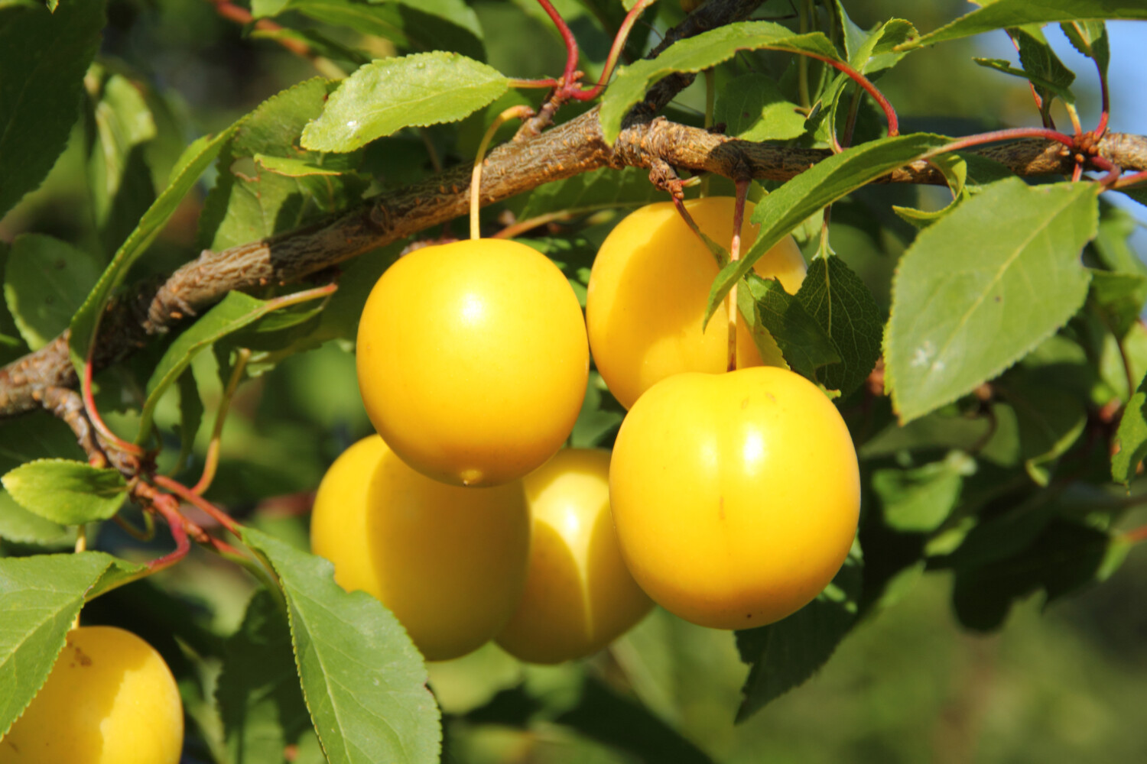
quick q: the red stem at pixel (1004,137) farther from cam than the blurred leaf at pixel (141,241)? no
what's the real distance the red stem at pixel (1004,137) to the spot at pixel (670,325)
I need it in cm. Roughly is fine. 5 centimetres
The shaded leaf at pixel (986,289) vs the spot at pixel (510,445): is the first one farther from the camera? no
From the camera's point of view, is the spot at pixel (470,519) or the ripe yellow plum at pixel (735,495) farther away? the spot at pixel (470,519)
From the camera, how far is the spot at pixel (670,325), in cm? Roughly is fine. 17 centimetres
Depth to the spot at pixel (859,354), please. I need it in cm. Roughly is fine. 17 centimetres
